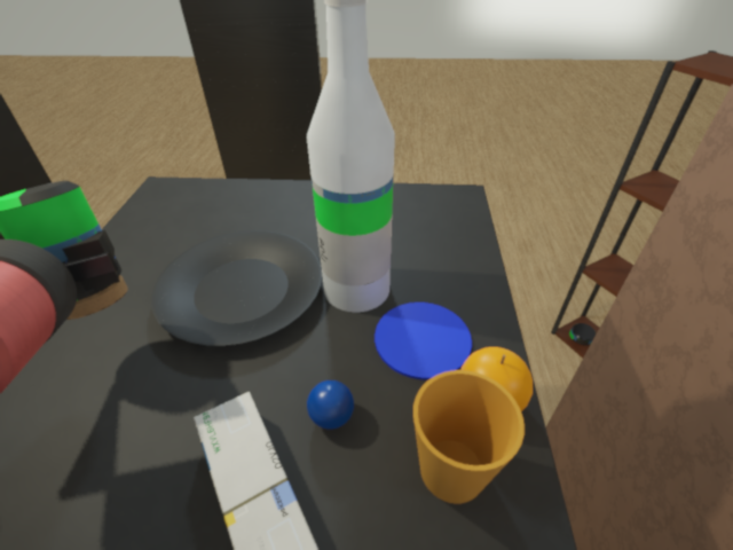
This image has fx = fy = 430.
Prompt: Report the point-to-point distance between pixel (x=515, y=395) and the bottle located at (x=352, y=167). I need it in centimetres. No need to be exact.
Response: ~23 cm

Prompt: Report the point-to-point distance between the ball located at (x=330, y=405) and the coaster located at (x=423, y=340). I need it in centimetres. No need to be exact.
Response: ~13 cm

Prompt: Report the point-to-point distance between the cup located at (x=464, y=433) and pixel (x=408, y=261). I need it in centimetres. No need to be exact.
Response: ~24 cm

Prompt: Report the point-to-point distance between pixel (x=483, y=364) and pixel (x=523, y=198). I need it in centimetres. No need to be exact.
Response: ~216 cm

